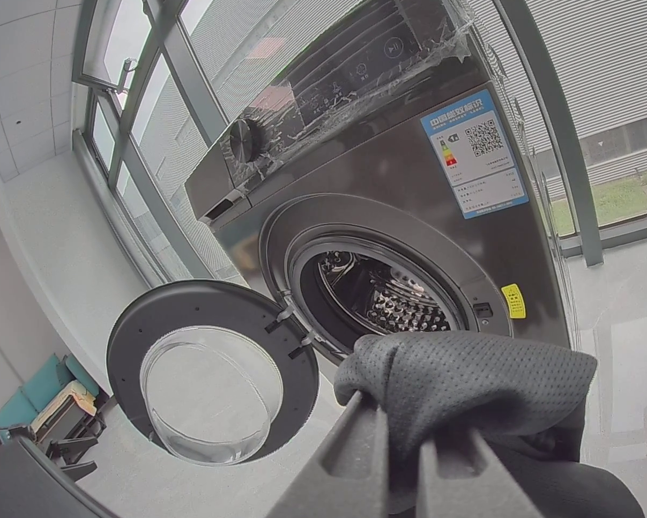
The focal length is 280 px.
How far are the spot at pixel 192,340 and the spot at pixel 185,47 from each other? Report lengths in mm.
=> From the spot at pixel 192,340 to the spot at pixel 185,47 it is 1684 millimeters.
How far are the spot at pixel 569,74 and the spot at pixel 376,185 from each other? Report lengths in mm.
=> From the spot at pixel 569,74 to the spot at pixel 376,185 it is 875 millimeters.
How far are the spot at pixel 418,156 and the spot at pixel 374,193 from each other? Report lengths in mm.
=> From the spot at pixel 418,156 to the spot at pixel 374,193 it is 71 millimeters.
